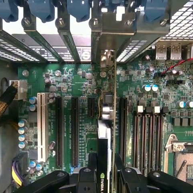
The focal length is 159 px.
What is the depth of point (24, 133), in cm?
20.3
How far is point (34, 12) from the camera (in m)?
0.08
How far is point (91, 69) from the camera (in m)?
0.20
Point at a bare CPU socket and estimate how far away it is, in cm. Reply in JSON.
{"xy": [191, 163], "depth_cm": 20.9}
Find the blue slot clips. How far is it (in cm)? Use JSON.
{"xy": [81, 7], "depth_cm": 8.2}
